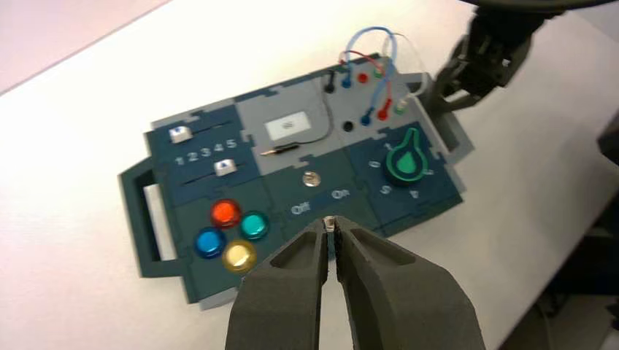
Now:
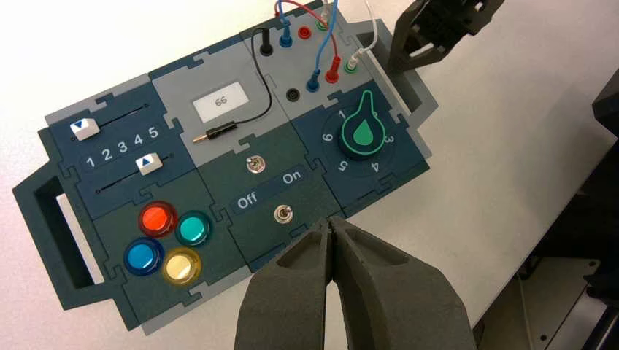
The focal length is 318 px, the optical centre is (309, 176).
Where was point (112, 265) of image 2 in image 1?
[183, 246]
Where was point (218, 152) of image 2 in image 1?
[281, 166]
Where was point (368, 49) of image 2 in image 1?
[416, 96]
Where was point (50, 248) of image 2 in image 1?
[139, 225]
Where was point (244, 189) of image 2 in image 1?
[299, 199]
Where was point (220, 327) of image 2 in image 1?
hidden
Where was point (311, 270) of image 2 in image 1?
on the gripper
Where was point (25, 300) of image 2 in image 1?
[100, 273]
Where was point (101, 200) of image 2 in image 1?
[183, 192]
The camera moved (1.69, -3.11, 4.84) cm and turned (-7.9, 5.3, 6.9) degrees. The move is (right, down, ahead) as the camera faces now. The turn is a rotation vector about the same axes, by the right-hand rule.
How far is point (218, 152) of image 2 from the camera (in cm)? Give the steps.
Match in image 1: (281, 166)
Lens distortion: small
Corrected for the turn = (281, 166) rotated by (7.9, -5.3, -6.9) degrees = (247, 127)
Parallax in x = 247 − 218 = 29 px
Pixels from centre = 247 − 309 = -62 px
Depth = (focal length × move right − pixels from centre × move ahead) ÷ parallax = (318 × 1.69 − (-62) × 4.84) ÷ 29 = (537.42 − (-300.08)) ÷ 29 = 837.5 ÷ 29 = 28.9 cm
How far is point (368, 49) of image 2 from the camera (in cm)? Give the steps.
Match in image 1: (416, 96)
Lens distortion: small
Corrected for the turn = (416, 96) rotated by (7.9, -5.3, -6.9) degrees = (375, 39)
Parallax in y = 39 − 49 = -10 px
Pixels from centre = 39 − 176 = -137 px
Depth = (focal length × move down − pixels from centre × move ahead) ÷ parallax = (318 × (-3.11) − (-137) × 4.84) ÷ (-10) = (-988.98 − (-663.08)) ÷ (-10) = -325.9 ÷ (-10) = 32.6 cm
